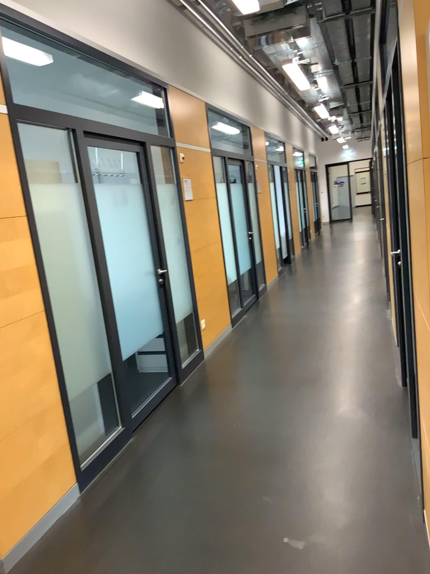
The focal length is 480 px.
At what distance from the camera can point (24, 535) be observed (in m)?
2.29

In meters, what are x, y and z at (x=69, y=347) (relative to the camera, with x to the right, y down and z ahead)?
(-0.85, 0.39, 2.79)

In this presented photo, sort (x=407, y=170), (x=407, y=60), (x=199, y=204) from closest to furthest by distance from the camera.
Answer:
(x=407, y=60) → (x=407, y=170) → (x=199, y=204)

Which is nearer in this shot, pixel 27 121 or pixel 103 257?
pixel 27 121

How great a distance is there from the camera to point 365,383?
366cm

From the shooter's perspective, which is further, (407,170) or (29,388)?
(29,388)

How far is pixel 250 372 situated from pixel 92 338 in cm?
166

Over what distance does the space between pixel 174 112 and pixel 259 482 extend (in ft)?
11.3

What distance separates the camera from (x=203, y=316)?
4816mm

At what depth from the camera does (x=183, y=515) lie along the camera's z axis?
93.7 inches

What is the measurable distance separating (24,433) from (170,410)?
1.46 m

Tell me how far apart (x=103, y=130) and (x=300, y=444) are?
7.82 ft

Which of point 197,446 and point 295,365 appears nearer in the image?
point 197,446

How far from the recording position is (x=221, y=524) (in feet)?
7.48

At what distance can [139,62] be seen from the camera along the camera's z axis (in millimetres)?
3766

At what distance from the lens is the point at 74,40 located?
2939 millimetres

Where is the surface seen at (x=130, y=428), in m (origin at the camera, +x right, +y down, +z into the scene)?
(-0.58, 1.02, 3.32)

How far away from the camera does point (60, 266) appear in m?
2.72

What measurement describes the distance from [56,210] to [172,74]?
2.36 m

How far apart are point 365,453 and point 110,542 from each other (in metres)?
1.46

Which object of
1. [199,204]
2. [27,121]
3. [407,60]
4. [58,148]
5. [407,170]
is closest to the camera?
[407,60]

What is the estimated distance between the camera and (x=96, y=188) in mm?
3115

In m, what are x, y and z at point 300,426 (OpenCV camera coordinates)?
(0.56, 0.95, 3.13)
